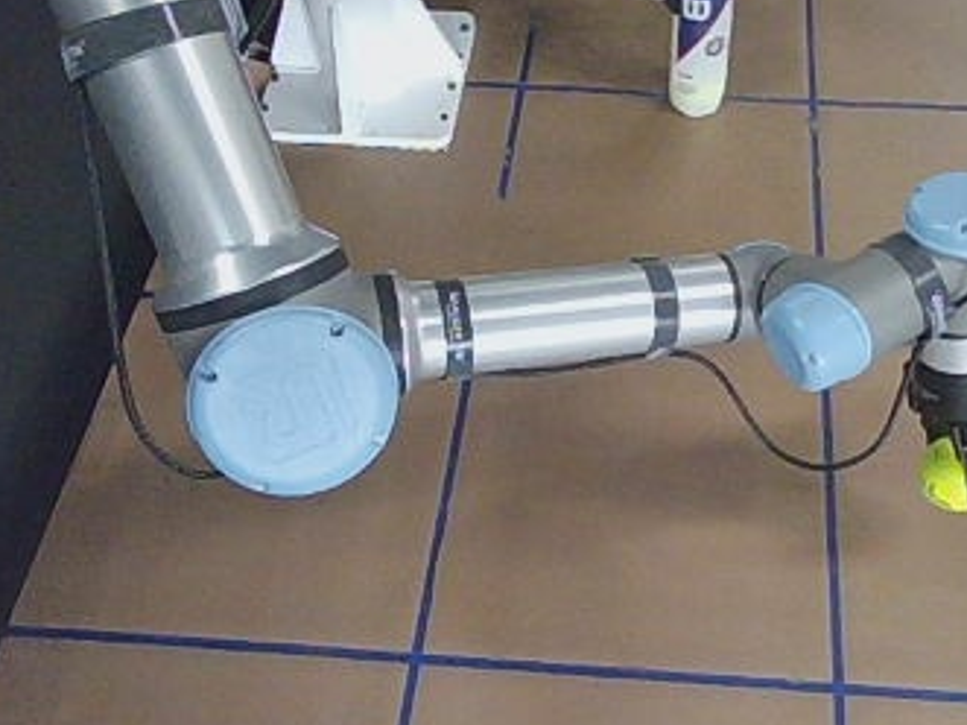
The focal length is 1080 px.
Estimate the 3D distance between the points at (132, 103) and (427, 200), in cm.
78.0
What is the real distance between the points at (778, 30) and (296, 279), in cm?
111.6
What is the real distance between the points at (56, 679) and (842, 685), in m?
0.736
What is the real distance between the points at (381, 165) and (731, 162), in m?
0.454
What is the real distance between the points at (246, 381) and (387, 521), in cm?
52.9
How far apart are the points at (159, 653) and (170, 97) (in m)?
0.643
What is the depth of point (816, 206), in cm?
135.4
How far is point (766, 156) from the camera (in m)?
1.410
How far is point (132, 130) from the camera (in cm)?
58.9
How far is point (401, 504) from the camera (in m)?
1.116
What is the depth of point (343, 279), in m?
0.637
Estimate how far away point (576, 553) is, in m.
1.086
